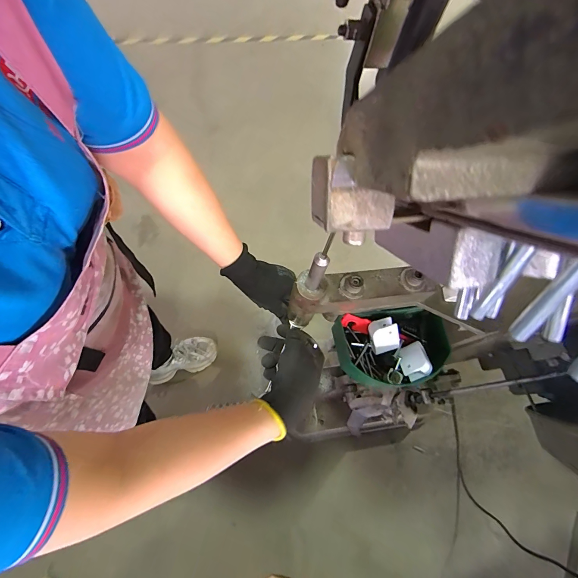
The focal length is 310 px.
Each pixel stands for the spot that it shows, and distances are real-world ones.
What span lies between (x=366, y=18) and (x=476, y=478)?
1.49 metres

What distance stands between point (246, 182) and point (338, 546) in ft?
5.52

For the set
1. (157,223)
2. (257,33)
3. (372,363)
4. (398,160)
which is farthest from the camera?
(257,33)

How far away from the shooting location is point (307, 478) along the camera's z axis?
118.8 cm

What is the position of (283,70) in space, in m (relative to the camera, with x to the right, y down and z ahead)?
(-0.038, -1.402, 1.990)

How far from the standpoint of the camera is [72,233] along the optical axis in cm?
23.3

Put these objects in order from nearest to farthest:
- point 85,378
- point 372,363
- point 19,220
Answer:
1. point 19,220
2. point 372,363
3. point 85,378

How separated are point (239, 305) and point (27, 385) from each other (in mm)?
1140

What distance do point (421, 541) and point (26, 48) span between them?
145.2 centimetres

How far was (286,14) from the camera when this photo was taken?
2.15m

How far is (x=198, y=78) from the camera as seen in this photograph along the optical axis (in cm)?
184.1

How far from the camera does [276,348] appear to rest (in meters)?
0.45

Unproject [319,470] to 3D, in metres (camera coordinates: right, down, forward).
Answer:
(0.113, 0.681, 1.197)

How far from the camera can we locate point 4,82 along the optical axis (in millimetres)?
172

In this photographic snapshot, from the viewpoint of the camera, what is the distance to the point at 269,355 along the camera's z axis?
0.43 meters

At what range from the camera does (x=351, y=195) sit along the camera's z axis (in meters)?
0.09

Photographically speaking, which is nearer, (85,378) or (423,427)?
(85,378)

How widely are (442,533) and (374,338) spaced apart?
108.9 cm

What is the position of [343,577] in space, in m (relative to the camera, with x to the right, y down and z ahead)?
(0.174, 0.930, 1.037)

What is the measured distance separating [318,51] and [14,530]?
99.56 inches

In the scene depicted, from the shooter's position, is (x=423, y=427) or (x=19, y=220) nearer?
(x=19, y=220)

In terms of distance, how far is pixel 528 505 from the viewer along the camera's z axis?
112.0cm

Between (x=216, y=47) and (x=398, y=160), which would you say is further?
(x=216, y=47)
